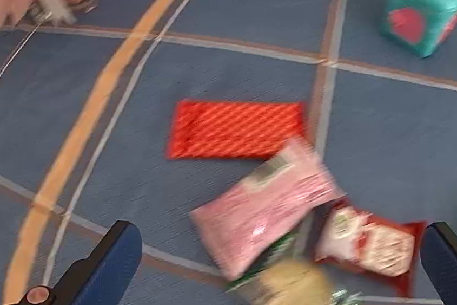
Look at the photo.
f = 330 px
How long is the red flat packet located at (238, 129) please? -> around 123 mm
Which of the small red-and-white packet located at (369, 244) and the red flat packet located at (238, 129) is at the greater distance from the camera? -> the red flat packet
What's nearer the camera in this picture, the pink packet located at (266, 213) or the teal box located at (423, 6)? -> the pink packet
